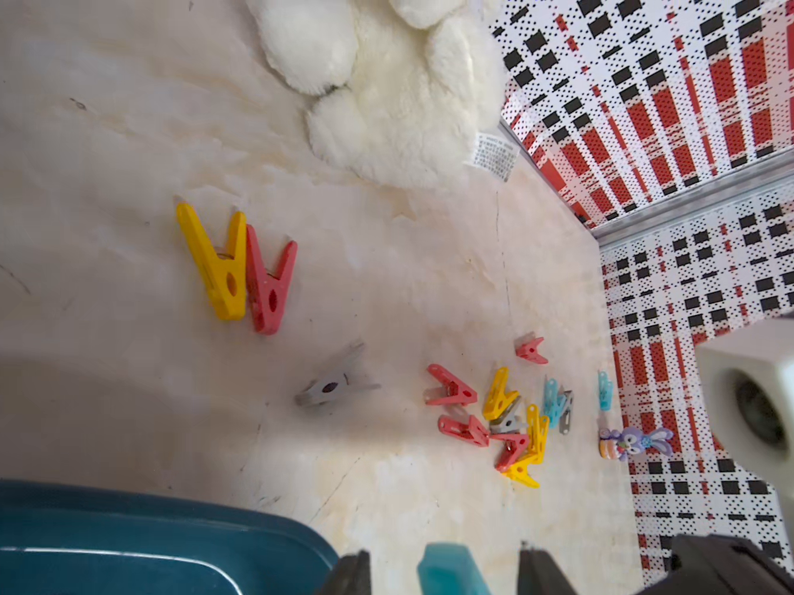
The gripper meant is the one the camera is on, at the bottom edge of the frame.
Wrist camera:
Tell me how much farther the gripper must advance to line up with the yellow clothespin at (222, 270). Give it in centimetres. 12.8 centimetres or so.
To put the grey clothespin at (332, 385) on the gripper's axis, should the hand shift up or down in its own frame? For pointing at the grey clothespin at (332, 385), the required vertical shift in gripper coordinates is down.
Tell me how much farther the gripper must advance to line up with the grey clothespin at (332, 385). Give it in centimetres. 13.9 centimetres or so.
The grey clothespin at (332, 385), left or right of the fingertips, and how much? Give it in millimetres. Best guess: 65 millimetres left.
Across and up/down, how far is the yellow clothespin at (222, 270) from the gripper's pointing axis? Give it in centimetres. The gripper should go 10.8 centimetres left and 3.2 centimetres up.
